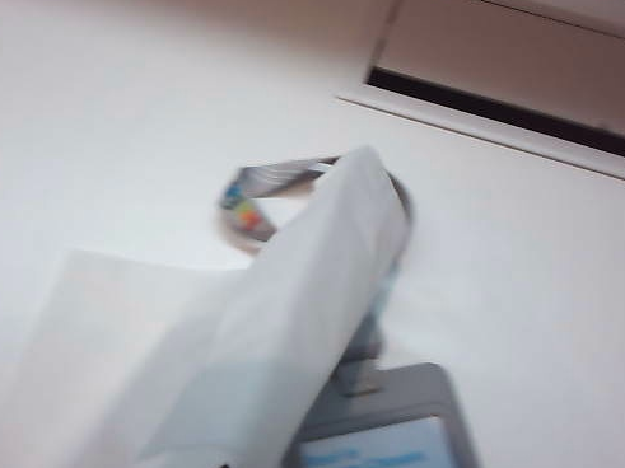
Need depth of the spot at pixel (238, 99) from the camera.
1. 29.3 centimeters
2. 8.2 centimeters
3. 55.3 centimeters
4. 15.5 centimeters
1
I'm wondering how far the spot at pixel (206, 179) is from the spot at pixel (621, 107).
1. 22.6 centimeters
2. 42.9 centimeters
1
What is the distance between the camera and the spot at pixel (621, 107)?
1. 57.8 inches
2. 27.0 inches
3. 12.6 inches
3
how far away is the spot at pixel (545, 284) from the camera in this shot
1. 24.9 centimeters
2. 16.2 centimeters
1
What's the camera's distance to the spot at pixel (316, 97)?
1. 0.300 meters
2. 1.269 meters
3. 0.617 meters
1
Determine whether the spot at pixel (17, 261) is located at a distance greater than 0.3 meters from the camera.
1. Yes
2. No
2
